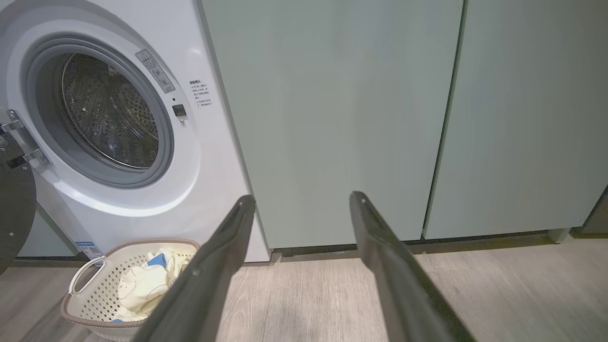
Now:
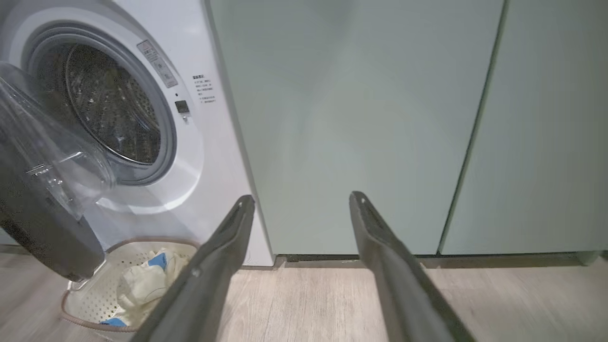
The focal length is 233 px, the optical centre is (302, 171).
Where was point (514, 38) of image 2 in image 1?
[474, 40]
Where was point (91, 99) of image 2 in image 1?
[84, 108]
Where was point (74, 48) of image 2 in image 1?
[71, 58]
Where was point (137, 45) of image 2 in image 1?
[136, 54]
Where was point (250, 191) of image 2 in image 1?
[247, 190]
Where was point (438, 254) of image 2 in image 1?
[422, 239]
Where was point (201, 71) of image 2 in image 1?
[197, 76]
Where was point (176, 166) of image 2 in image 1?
[172, 168]
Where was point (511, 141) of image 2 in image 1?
[479, 131]
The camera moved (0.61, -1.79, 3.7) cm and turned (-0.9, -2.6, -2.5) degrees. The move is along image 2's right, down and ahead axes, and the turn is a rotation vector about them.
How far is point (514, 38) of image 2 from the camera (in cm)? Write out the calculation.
Same point in image 1: (474, 40)
Lens distortion: too large to triangulate
Estimated depth ≈ 32.0 cm
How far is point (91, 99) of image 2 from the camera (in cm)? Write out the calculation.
Same point in image 1: (84, 108)
Lens distortion: too large to triangulate
Estimated depth ≈ 51.6 cm
